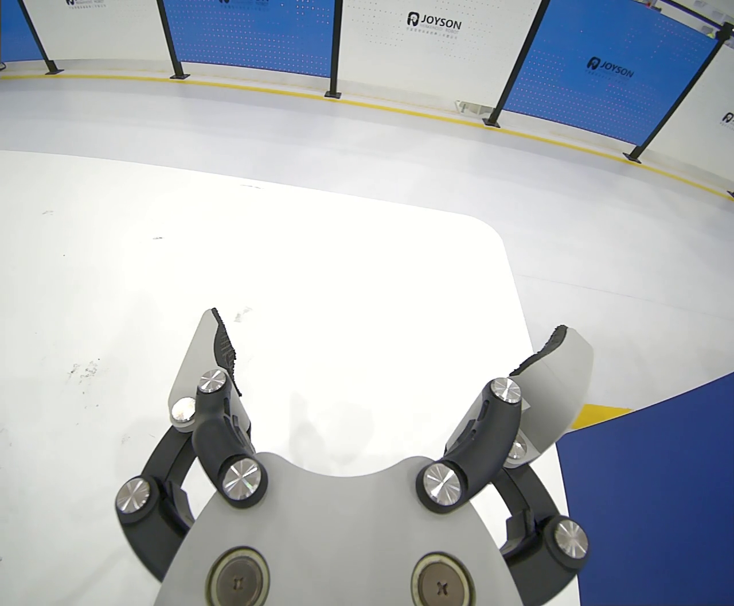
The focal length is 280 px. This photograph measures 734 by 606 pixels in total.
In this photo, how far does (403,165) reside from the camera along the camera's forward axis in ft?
5.620

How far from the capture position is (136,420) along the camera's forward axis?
220mm

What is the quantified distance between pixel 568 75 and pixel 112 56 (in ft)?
12.154

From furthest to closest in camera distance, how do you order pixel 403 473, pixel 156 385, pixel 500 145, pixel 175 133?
pixel 500 145
pixel 175 133
pixel 156 385
pixel 403 473

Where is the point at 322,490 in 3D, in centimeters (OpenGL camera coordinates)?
(-0.5, -4.1, -6.1)

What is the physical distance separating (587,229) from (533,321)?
933 mm

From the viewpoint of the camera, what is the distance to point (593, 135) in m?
2.172

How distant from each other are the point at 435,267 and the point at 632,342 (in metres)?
1.434

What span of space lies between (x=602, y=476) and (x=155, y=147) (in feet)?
7.825

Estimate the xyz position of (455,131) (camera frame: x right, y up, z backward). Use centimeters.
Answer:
(85.6, 136.4, -208.9)

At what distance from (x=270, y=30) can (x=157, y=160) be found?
1.453m

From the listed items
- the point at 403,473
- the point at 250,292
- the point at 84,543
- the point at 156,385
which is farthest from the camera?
the point at 250,292

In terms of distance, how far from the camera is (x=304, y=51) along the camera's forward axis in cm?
204.7

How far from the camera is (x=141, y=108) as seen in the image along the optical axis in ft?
6.041

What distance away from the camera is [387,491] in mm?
62

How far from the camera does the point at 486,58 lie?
6.321 ft

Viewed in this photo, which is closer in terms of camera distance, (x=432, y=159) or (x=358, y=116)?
(x=432, y=159)

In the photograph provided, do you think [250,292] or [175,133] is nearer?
[250,292]

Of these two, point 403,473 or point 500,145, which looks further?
point 500,145

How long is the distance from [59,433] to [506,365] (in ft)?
1.269

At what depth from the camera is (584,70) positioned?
6.049ft

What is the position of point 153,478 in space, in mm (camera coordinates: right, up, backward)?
(-53, -48, -76)

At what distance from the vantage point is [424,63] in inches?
79.36
